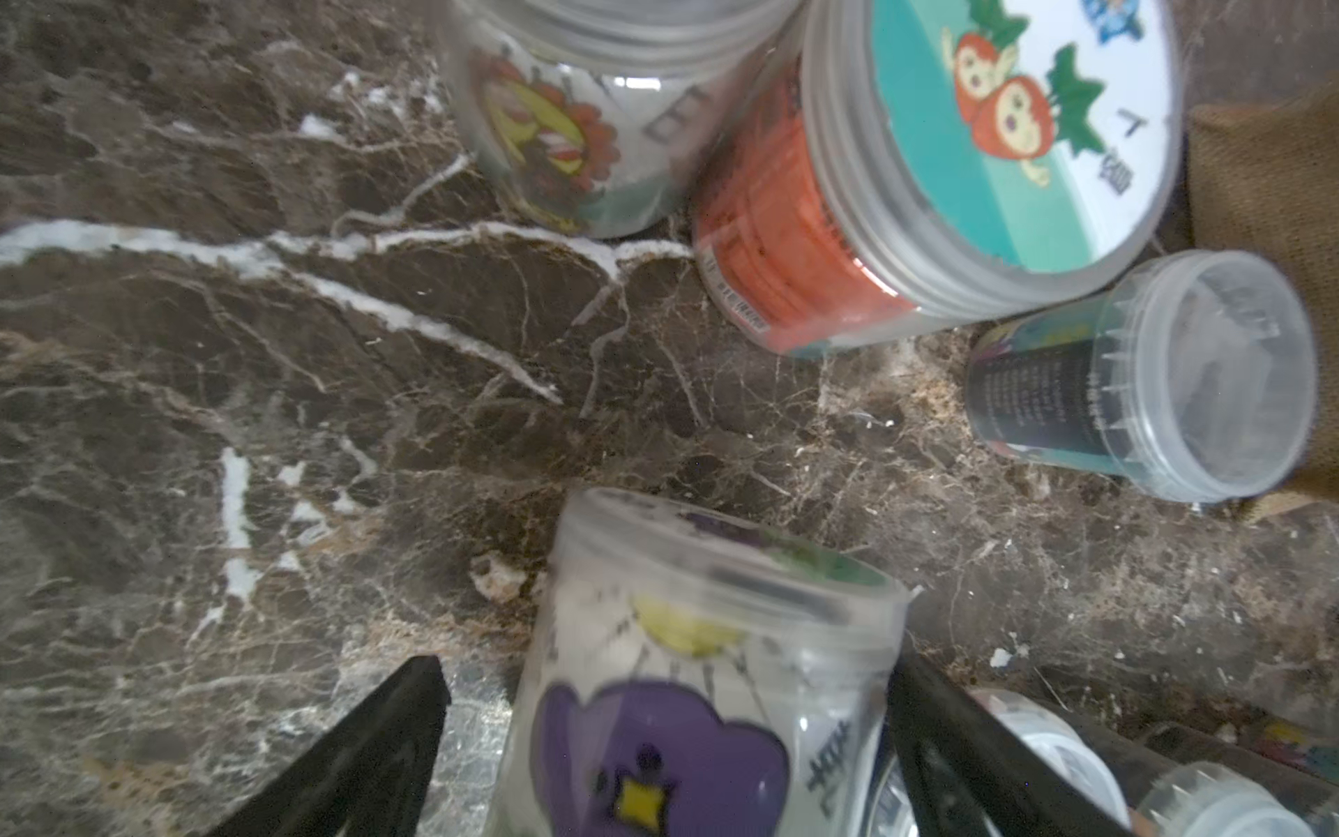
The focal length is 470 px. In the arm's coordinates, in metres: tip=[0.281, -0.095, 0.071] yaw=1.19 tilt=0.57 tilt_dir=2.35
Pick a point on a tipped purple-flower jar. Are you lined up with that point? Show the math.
Tipped purple-flower jar: pixel (689, 689)
Where the gripper would land: (664, 682)
Offset right in the picture ≈ -0.002 m
Offset up in the picture ≈ 0.010 m
Picture right, in the arm's axes = (cos(yaw), sin(yaw)) = (cos(1.19), sin(1.19)) = (0.372, 0.928)
Picture up, in the arm's axes = (-sin(yaw), cos(yaw)) = (-0.928, 0.372)
Move = offset right × picture right + offset up × picture up = -0.002 × (0.372, 0.928) + 0.010 × (-0.928, 0.372) = (-0.010, 0.002) m
Target = tip + move = (0.281, -0.095) + (-0.010, 0.002) = (0.271, -0.093) m
Length of the move = √((-0.010)² + 0.002²) = 0.010 m
Lined up (within 0.02 m)? 0.010 < 0.02, so yes
